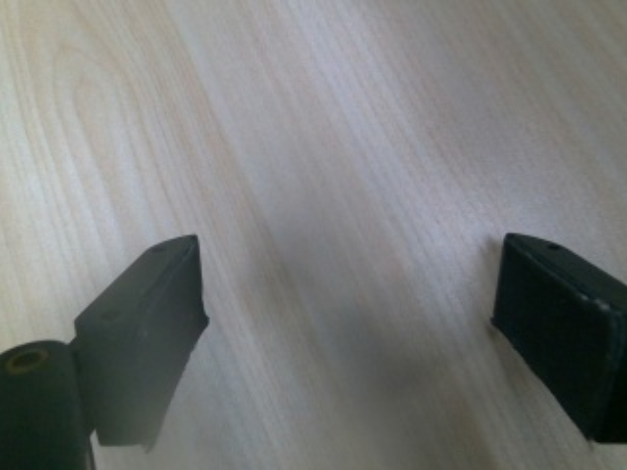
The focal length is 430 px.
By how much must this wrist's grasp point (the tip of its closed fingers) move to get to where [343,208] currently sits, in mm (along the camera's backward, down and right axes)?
(-2, -16, 0)

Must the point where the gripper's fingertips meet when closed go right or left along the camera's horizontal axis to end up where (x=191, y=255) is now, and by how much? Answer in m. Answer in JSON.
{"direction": "left", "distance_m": 0.035}

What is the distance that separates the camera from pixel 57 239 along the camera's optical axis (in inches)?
4.98

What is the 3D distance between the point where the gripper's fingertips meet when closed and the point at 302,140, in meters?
0.037

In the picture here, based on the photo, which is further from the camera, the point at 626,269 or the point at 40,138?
the point at 40,138

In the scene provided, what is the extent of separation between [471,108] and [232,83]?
0.218ft

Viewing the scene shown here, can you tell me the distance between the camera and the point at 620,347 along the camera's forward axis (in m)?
0.061

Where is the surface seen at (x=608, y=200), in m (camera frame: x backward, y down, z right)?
(-0.103, -0.008, 0.072)

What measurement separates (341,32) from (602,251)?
0.088m

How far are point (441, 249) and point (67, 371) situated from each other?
8.5 centimetres

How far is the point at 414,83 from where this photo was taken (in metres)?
0.114

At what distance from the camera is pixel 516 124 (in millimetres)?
108

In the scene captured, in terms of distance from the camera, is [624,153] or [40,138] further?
[40,138]

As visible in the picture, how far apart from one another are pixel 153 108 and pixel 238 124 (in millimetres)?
27

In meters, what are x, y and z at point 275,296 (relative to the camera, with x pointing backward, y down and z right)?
(-0.114, 0.017, -0.010)

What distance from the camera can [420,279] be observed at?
0.356 ft

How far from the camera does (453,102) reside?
111 mm

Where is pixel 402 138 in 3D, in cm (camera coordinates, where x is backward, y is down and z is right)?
(-11.3, -2.6, 2.4)

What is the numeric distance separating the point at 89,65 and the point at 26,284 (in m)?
0.070

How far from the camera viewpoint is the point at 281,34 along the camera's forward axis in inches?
4.77

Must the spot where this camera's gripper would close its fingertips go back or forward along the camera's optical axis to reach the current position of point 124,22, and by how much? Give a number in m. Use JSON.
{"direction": "forward", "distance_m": 0.018}

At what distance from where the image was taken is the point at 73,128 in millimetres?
129

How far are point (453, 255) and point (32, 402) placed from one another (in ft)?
0.299

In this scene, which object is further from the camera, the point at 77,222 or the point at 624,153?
the point at 77,222

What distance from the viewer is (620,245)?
101 millimetres
